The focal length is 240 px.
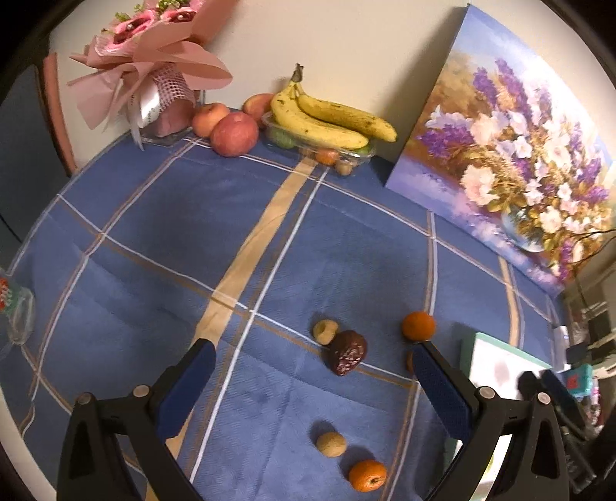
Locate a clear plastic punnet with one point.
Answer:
(356, 156)

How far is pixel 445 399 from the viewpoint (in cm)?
7.1

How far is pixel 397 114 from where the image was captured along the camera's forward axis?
0.341 metres

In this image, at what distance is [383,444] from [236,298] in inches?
8.54

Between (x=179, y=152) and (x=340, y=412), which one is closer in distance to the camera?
(x=340, y=412)

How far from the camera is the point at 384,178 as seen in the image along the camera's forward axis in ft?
1.290

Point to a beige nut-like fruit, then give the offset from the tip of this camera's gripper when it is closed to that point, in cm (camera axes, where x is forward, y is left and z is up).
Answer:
[331, 443], offset (3.6, -1.7, -11.6)

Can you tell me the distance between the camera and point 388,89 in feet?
0.999

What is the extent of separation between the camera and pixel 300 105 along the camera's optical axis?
12.74 inches

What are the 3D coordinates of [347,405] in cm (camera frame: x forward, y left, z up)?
(20.3, -3.5, -13.1)

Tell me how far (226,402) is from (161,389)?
5.60 inches

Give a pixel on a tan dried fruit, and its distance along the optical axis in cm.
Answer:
[325,332], 21.9 cm

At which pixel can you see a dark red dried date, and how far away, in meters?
(348, 355), 0.204 meters

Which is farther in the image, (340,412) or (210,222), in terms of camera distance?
(210,222)

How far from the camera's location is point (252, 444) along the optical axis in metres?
0.166

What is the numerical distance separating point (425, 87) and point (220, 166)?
1.222ft

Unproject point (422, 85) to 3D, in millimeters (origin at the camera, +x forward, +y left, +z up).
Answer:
(280, -190, 319)

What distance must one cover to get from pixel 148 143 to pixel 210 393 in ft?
1.415

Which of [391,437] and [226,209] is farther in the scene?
[226,209]

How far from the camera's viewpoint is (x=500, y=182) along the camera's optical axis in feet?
0.960

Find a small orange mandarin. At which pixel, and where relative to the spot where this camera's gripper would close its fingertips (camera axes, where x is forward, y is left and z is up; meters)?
(419, 326), offset (0.099, -0.115, -0.024)

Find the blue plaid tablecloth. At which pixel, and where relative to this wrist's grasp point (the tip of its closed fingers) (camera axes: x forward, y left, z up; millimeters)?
(154, 238), offset (105, 188, 74)

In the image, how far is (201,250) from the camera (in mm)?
244
